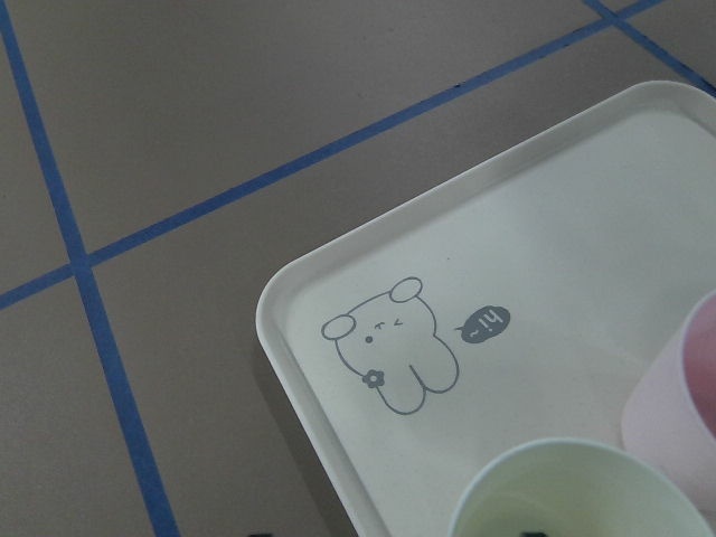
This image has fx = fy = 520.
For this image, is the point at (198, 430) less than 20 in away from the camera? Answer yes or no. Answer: yes
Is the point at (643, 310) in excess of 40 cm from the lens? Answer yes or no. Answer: no
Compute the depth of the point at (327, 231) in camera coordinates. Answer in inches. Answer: 11.9 in or so.
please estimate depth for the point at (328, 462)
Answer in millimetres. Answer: Somewhere near 231 mm.
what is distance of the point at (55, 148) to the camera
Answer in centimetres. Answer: The point at (55, 148) sits about 34.9 cm away.
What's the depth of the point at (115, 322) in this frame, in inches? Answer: I'd estimate 11.1 in.
